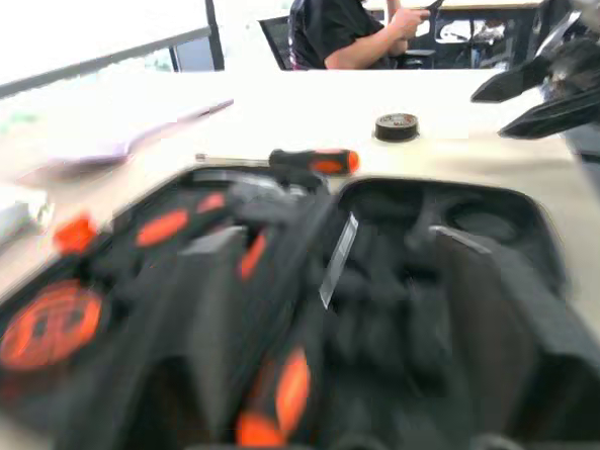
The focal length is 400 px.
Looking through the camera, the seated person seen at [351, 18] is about 109.6 centimeters away.
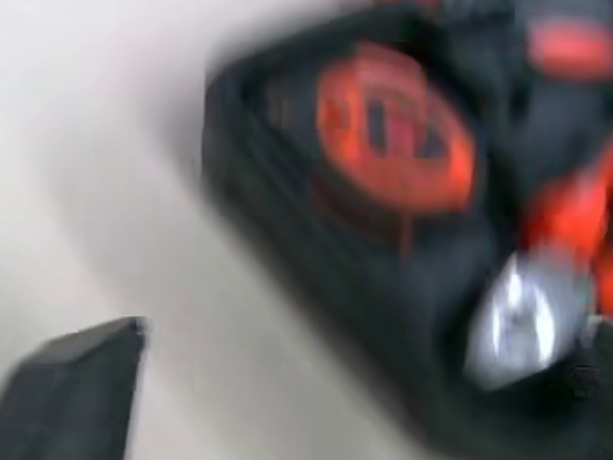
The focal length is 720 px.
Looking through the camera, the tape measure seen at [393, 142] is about 19.2 centimeters away.
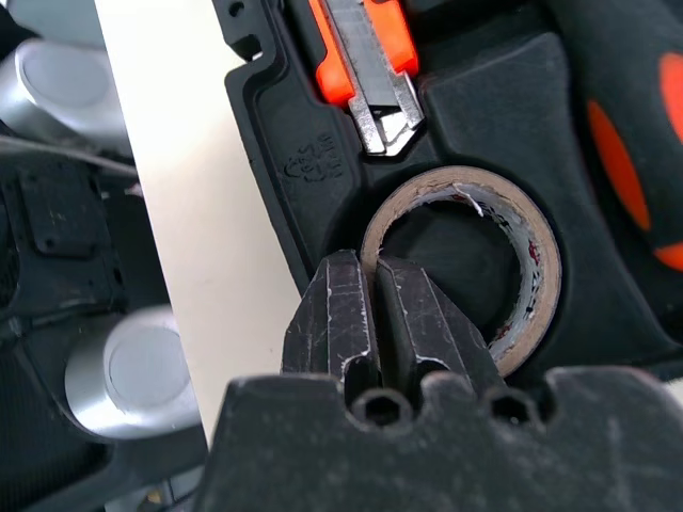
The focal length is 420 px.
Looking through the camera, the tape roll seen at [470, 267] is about 11.3 centimeters away.
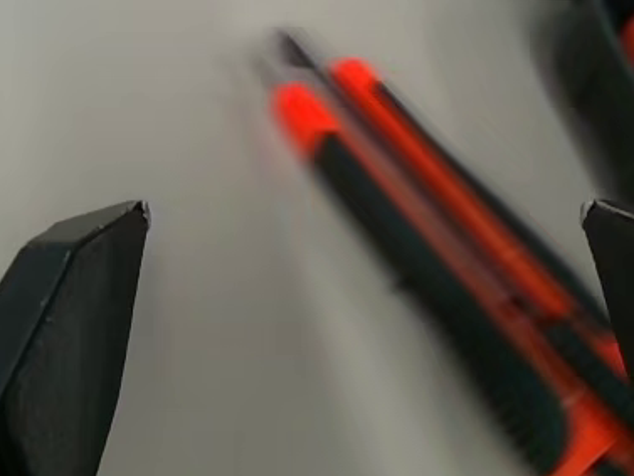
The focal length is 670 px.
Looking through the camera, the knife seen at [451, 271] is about 14.3 centimeters away.
